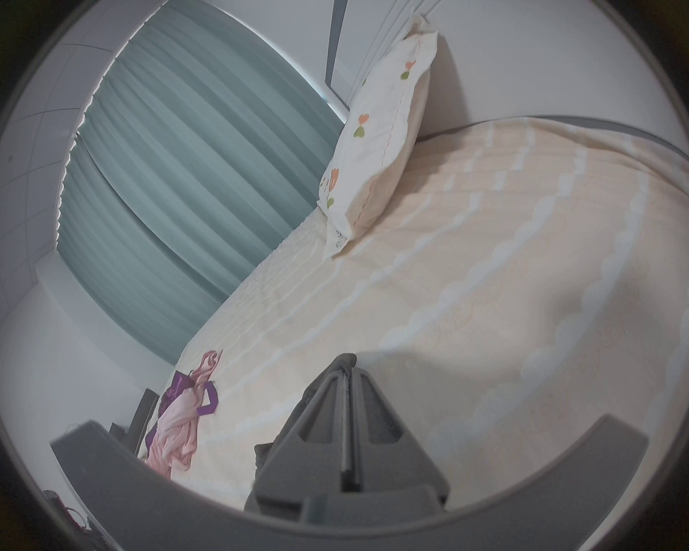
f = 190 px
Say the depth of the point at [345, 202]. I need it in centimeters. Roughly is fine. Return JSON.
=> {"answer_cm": 28}
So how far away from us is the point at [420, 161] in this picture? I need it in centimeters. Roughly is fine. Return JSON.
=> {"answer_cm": 34}
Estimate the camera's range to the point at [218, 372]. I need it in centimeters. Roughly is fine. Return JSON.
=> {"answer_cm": 35}
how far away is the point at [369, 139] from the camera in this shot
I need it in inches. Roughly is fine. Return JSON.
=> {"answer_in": 10}
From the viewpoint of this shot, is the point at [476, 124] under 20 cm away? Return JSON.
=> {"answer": false}
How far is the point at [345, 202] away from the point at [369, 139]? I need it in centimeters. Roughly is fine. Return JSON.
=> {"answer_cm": 11}
